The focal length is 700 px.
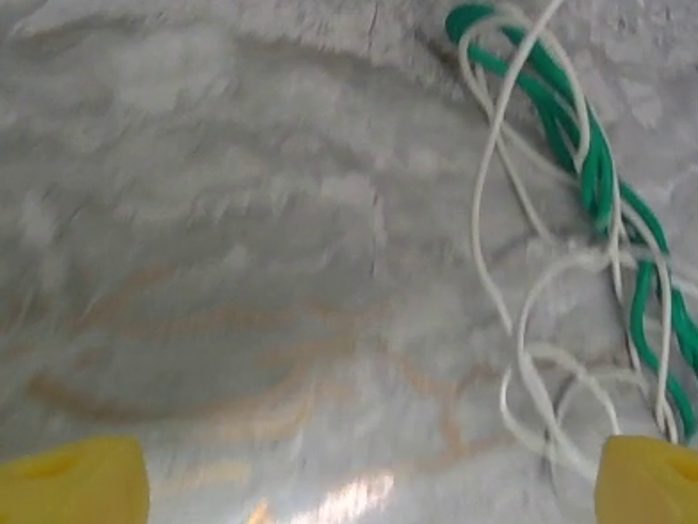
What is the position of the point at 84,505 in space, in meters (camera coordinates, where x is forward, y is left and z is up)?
(0.078, 0.029, -0.026)

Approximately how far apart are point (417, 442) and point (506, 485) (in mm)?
27

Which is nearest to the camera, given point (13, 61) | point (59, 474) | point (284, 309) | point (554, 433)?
point (59, 474)

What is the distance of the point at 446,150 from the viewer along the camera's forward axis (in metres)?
0.156

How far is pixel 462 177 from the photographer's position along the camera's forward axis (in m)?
0.158

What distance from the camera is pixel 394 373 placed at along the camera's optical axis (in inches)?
5.96

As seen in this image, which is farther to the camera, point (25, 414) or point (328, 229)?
point (328, 229)

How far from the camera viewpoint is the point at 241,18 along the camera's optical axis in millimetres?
135

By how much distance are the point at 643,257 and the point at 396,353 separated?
0.077 meters

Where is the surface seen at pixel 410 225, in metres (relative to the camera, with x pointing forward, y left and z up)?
(0.153, -0.013, 0.008)

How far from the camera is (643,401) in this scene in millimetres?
184

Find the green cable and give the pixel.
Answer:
(590, 161)

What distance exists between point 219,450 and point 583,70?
12.5 cm

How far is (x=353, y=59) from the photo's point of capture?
0.146 m

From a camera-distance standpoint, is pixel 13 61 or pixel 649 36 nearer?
pixel 13 61

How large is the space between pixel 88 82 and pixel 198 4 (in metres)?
0.026

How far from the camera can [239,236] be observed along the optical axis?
0.136 meters

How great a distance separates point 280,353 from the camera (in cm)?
14.0
